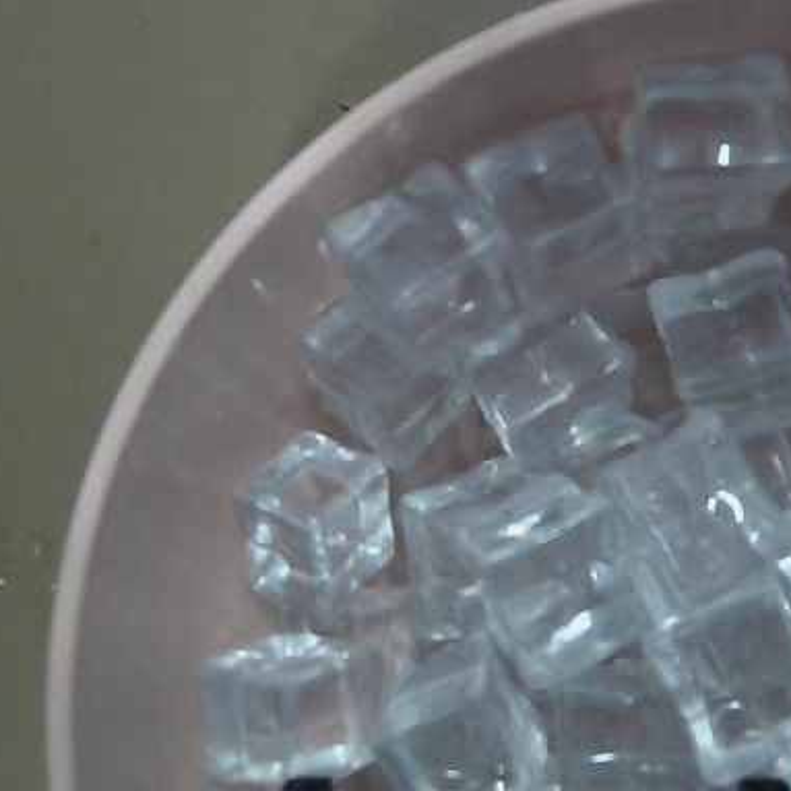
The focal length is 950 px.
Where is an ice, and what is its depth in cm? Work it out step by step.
Pixel: (290, 703)
Endpoints: (203, 709), (378, 709)
Size in the image = 378 - 203 = 175 px
True size ≈ 2.9 cm
Distance from the camera = focal length * true size / size in the image = 950 * 2.9 / 175 = 15.7 cm
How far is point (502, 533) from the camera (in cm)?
15.8
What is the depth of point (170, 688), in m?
0.15
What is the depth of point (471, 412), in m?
0.16
